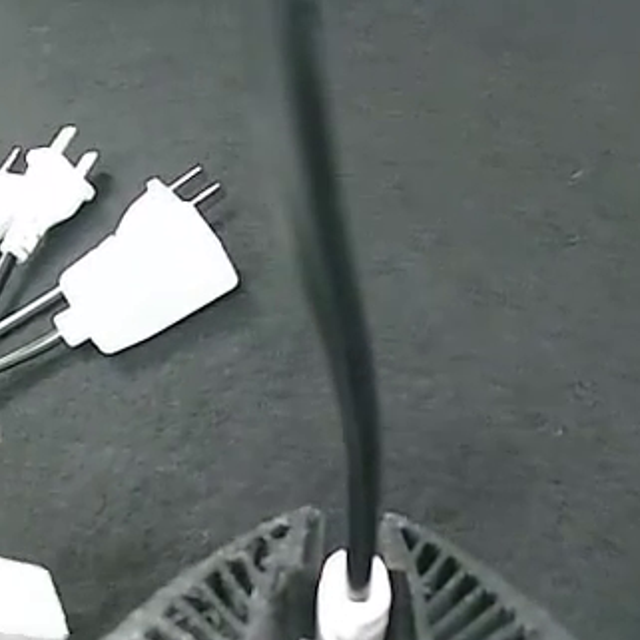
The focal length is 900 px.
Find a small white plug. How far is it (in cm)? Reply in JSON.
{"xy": [58, 190], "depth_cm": 30.3}
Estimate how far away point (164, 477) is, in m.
0.253
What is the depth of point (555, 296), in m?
0.269
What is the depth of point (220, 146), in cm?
32.0
